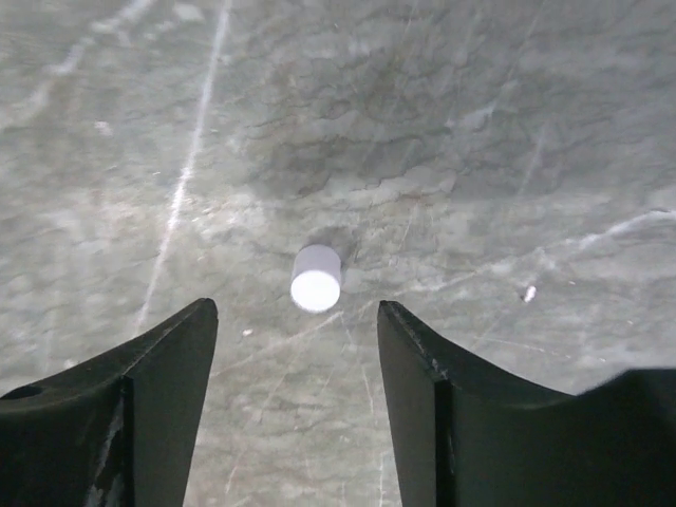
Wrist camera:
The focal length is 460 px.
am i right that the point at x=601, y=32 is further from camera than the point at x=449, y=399 Yep.
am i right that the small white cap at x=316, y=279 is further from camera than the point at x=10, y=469 Yep.
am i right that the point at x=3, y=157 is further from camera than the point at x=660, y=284 Nope.
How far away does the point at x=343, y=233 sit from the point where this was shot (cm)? 19.2 cm.
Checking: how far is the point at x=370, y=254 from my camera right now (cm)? 19.7 cm.
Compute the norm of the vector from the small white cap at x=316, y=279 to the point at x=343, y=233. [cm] 2.5 cm.
